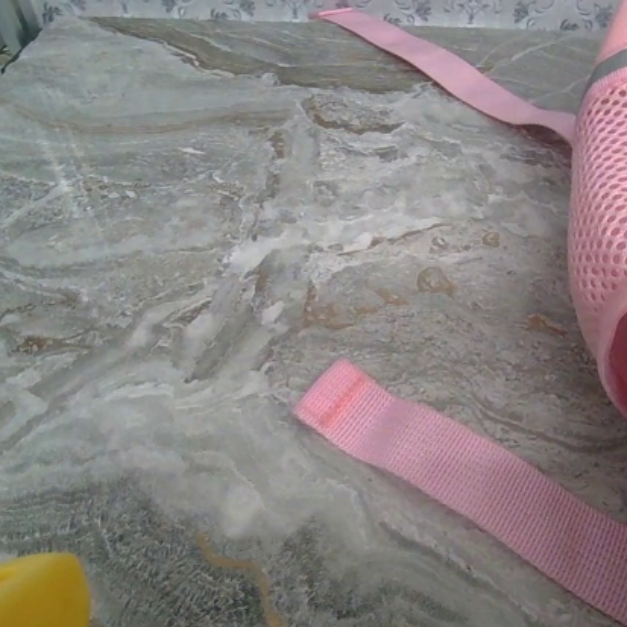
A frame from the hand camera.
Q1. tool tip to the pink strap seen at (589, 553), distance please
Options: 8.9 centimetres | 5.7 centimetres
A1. 8.9 centimetres

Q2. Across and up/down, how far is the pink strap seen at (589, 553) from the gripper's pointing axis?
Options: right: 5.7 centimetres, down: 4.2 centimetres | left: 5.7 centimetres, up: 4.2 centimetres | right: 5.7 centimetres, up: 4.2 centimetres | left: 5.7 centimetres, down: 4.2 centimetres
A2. right: 5.7 centimetres, down: 4.2 centimetres

